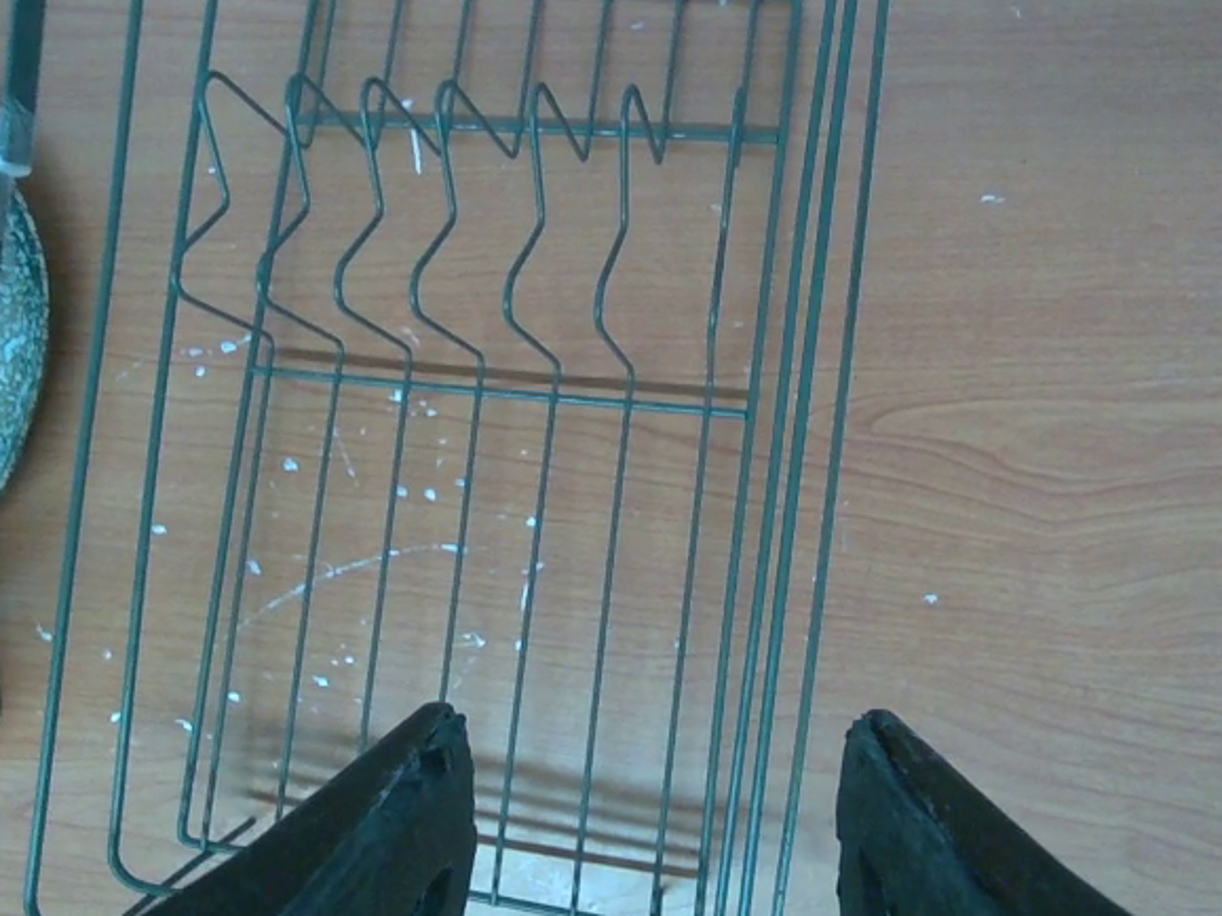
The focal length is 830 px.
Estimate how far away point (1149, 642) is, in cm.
29.9
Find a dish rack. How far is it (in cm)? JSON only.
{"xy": [490, 315], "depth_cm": 34.0}
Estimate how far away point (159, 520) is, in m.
0.357
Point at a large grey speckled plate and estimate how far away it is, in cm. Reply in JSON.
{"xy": [22, 300], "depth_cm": 35.4}
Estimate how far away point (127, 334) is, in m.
0.363
